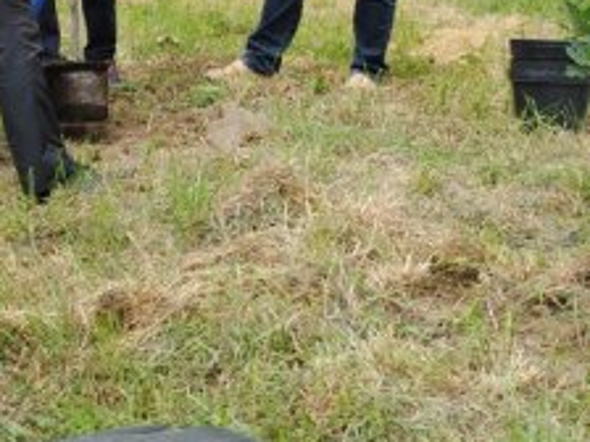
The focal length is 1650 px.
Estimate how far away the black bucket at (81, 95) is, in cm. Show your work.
Endpoints: (77, 61), (77, 130)
Actual size: about 26.1 cm
Size in the image = 130 - 61 = 69 px
Distance = focal length * actual size / size in the image = 1650 * 26.1 / 69 = 624.1 cm
